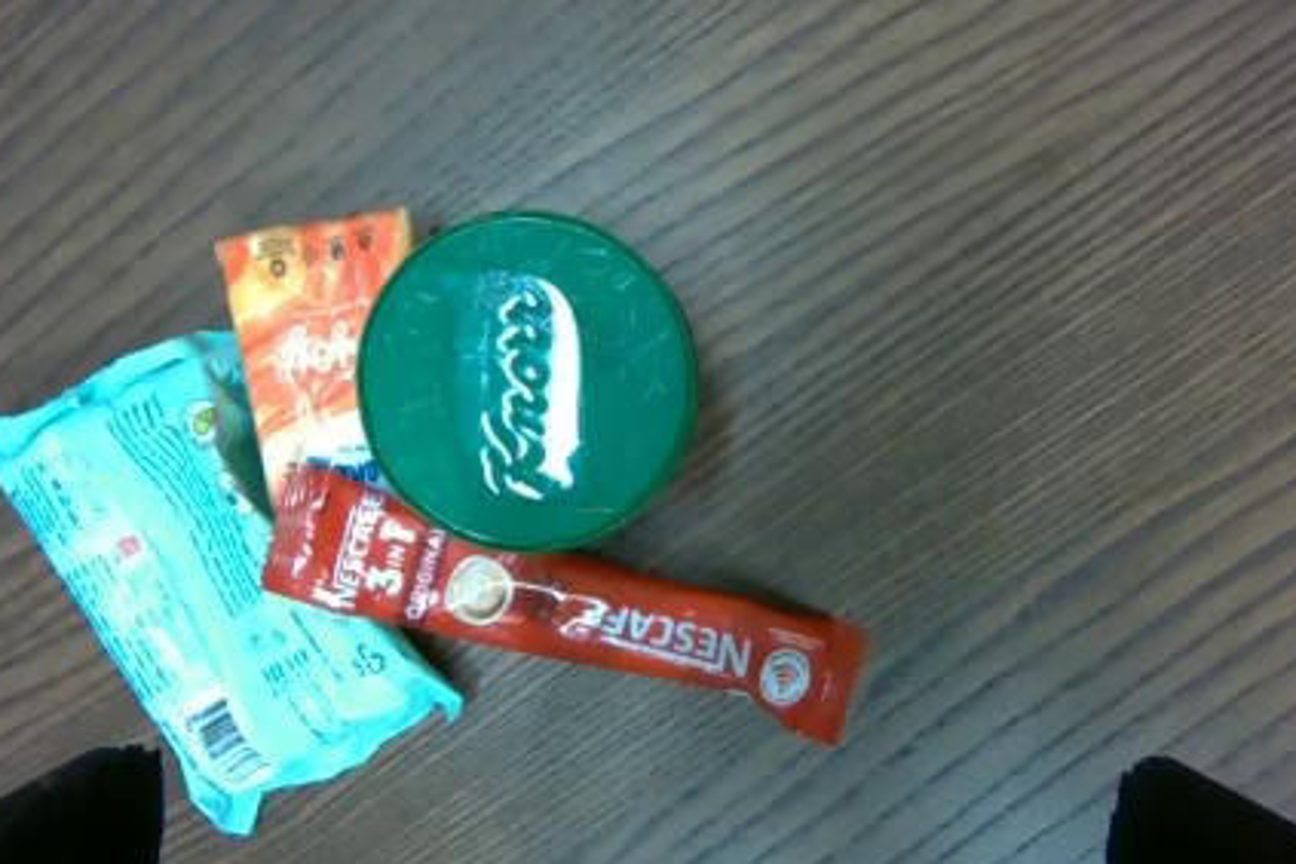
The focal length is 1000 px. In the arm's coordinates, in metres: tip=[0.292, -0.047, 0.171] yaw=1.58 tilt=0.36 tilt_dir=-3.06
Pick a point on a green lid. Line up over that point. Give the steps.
Green lid: pixel (522, 363)
Spot straight below the gripper: (661, 521)
Offset right in the image ~ -0.026 m
Offset up in the image ~ 0.043 m
Image right, in the arm's axes = (cos(yaw), sin(yaw)) = (cos(1.58), sin(1.58)) = (-0.009, 1.000)
Image up, in the arm's axes = (-sin(yaw), cos(yaw)) = (-1.000, -0.009)
Move = offset right * image right + offset up * image up = -0.026 * (-0.009, 1.000) + 0.043 * (-1.000, -0.009) = (-0.043, -0.026) m
Goal = tip + move = (0.292, -0.047) + (-0.043, -0.026) = (0.249, -0.073) m
Length of the move = sqrt((-0.043)**2 + (-0.026)**2) = 0.050 m
Lined up to begin with (within 0.02 m)? 0.050 >= 0.02, so no
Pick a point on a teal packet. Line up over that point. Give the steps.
Teal packet: pixel (277, 687)
Spot straight below the gripper: (661, 521)
Offset right in the image ~ -0.099 m
Offset up in the image ~ -0.042 m
Image right, in the arm's axes = (cos(yaw), sin(yaw)) = (cos(1.58), sin(1.58)) = (-0.009, 1.000)
Image up, in the arm's axes = (-sin(yaw), cos(yaw)) = (-1.000, -0.009)
Move = offset right * image right + offset up * image up = -0.099 * (-0.009, 1.000) + (-0.042) * (-1.000, -0.009) = (0.043, -0.099) m
Goal = tip + move = (0.292, -0.047) + (0.043, -0.099) = (0.335, -0.146) m
Length of the move = sqrt(0.043**2 + (-0.099)**2) = 0.108 m
Lined up to begin with (within 0.02 m)? 0.108 >= 0.02, so no
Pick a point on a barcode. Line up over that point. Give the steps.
Barcode: pixel (225, 746)
Spot straight below the gripper: (661, 521)
Offset right in the image ~ -0.115 m
Offset up in the image ~ -0.059 m
Image right, in the arm's axes = (cos(yaw), sin(yaw)) = (cos(1.58), sin(1.58)) = (-0.009, 1.000)
Image up, in the arm's axes = (-sin(yaw), cos(yaw)) = (-1.000, -0.009)
Move = offset right * image right + offset up * image up = -0.115 * (-0.009, 1.000) + (-0.059) * (-1.000, -0.009) = (0.060, -0.114) m
Goal = tip + move = (0.292, -0.047) + (0.060, -0.114) = (0.352, -0.161) m
Length of the move = sqrt(0.060**2 + (-0.114)**2) = 0.129 m
Lined up to begin with (within 0.02 m)? 0.129 >= 0.02, so no
